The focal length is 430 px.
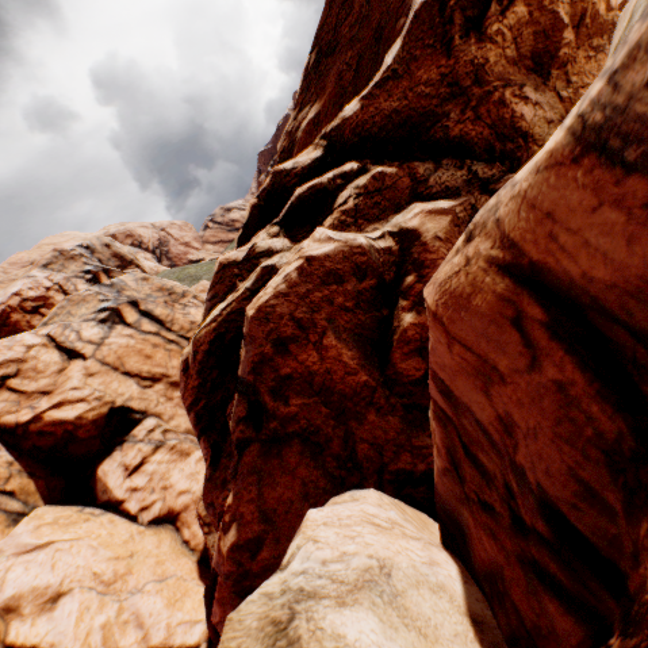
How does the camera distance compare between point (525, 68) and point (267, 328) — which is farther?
point (525, 68)

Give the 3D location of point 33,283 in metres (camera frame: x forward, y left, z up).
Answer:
(66.47, 43.50, 6.32)

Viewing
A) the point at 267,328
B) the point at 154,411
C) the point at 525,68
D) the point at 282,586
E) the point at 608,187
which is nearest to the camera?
the point at 608,187

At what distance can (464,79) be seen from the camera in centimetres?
1143

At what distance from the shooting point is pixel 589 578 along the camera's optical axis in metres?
4.14

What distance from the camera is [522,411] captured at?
476cm

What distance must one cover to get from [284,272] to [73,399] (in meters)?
20.4

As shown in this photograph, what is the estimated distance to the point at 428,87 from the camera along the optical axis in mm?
11703

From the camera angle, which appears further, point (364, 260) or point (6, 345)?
point (6, 345)

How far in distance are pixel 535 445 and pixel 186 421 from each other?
25.2 m

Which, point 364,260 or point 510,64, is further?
point 510,64

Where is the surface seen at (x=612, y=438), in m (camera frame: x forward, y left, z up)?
(3.96, -2.67, -1.05)

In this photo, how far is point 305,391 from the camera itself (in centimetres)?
927

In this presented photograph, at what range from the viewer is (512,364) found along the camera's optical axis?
4.82m

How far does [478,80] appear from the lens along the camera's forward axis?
11.4m

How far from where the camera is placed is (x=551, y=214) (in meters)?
4.38

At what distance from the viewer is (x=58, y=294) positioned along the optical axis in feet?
224

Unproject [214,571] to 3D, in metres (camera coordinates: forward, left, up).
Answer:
(15.27, 3.67, -8.33)

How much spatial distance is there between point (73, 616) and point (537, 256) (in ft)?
62.1

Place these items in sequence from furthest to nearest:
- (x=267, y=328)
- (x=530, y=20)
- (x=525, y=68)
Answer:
1. (x=525, y=68)
2. (x=530, y=20)
3. (x=267, y=328)

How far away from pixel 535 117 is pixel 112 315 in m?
27.3

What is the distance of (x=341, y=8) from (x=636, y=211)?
19.7 meters

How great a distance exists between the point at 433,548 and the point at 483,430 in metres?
2.17
